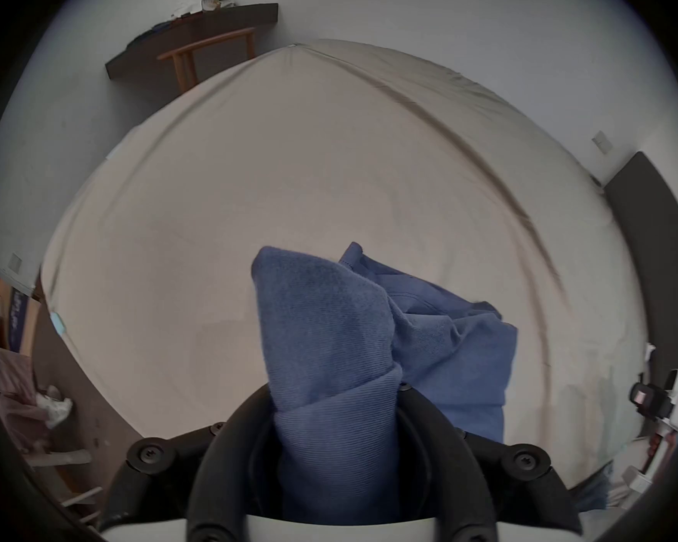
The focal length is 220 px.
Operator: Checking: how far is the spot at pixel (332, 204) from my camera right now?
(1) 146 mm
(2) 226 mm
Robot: 2
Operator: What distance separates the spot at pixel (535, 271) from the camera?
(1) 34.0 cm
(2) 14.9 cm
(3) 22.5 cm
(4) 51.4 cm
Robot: 3
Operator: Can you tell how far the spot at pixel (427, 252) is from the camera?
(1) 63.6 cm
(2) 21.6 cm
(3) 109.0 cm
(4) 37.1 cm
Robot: 2
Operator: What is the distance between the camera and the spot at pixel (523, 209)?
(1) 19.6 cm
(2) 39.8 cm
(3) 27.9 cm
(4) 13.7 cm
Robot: 3
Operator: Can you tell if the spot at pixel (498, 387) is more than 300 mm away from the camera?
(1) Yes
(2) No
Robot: 2
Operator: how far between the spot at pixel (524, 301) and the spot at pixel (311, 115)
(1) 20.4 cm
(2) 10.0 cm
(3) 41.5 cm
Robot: 3
